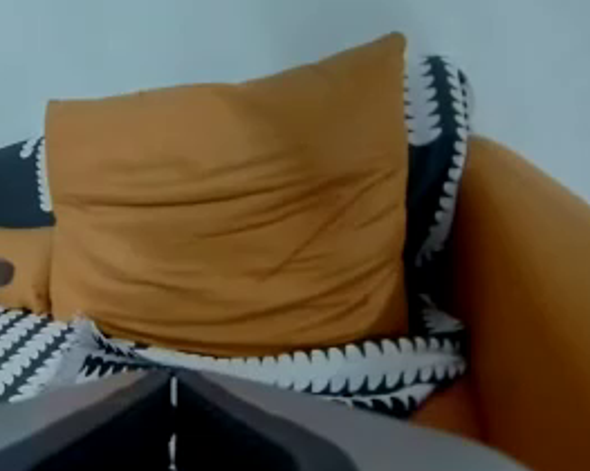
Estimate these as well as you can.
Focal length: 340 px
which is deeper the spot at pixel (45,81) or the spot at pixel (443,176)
The spot at pixel (45,81).

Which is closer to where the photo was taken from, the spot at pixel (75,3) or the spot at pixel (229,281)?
The spot at pixel (229,281).

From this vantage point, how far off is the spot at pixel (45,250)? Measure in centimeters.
Around 46.9 cm.

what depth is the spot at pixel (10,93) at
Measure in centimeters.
Around 52.0 cm.

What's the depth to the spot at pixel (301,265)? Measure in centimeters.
Around 33.4 cm.

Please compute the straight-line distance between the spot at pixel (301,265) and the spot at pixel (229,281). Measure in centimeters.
Around 7.7 cm.

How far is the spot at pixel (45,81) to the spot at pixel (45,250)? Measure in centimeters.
Around 36.0 cm.

